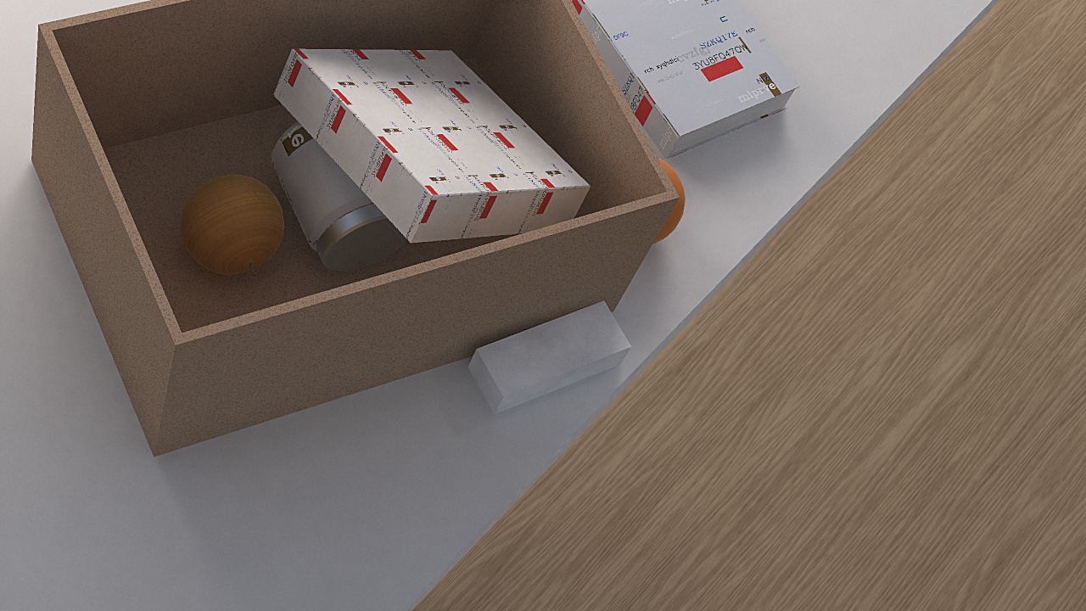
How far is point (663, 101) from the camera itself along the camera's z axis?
161.4cm

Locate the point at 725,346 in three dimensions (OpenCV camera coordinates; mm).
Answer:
(223, 50, 2392)

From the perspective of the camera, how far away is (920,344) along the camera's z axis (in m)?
2.467

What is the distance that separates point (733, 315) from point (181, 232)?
1.072 metres

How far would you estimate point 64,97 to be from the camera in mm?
1327

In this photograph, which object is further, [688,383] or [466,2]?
[688,383]

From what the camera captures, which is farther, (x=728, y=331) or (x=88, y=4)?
(x=728, y=331)

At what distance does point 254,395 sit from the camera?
1370 mm

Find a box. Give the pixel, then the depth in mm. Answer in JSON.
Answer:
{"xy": [429, 142], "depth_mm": 1394}

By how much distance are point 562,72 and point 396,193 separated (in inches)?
8.02

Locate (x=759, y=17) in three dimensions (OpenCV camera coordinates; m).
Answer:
(0.191, -0.254, 1.731)

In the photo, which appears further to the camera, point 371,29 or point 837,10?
point 837,10

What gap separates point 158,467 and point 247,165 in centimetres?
26.4

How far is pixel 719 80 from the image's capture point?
164.0cm

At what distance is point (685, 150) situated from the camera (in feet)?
5.370

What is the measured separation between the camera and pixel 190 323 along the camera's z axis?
144.1 centimetres

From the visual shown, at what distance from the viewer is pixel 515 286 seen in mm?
1408

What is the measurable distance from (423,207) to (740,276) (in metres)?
1.157
